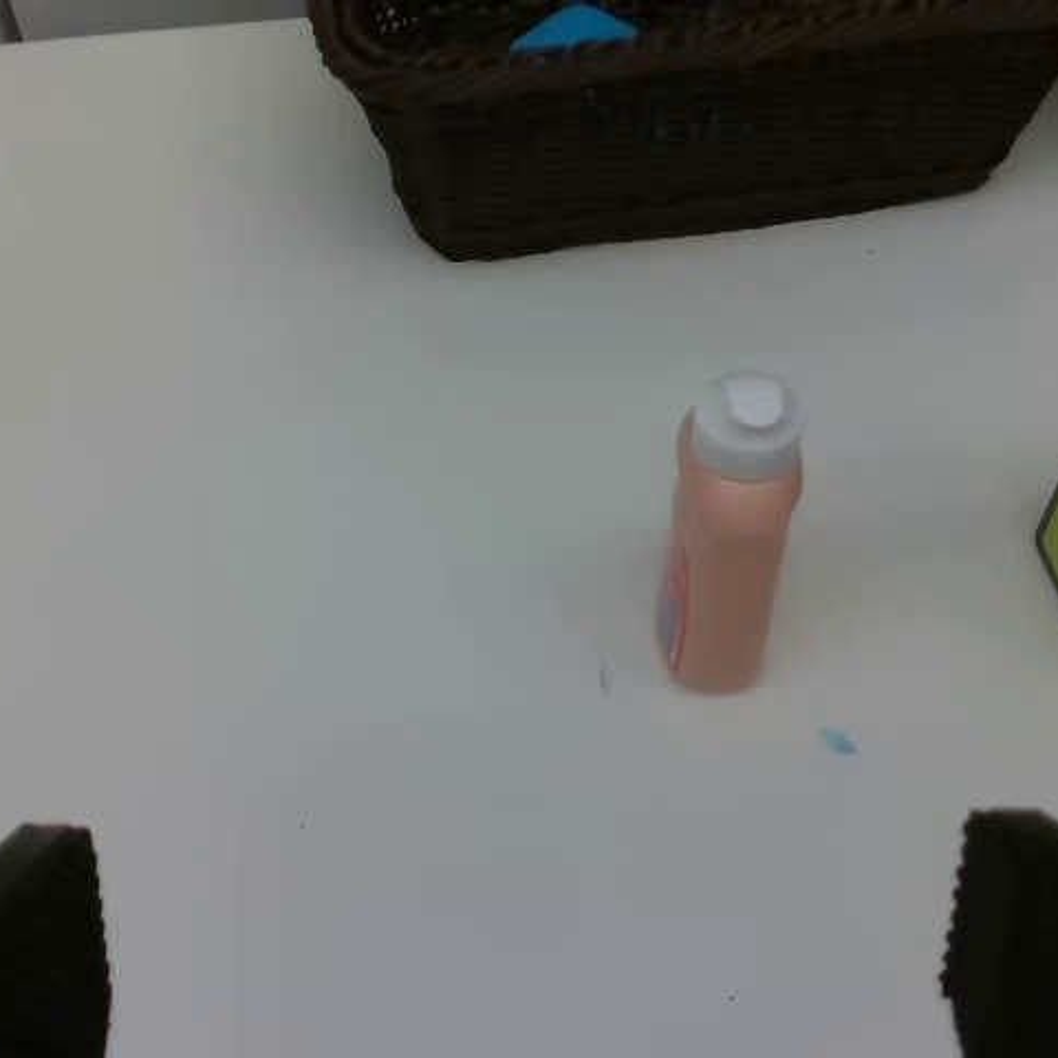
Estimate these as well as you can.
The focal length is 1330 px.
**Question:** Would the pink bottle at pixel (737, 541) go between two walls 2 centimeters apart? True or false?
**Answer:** False.

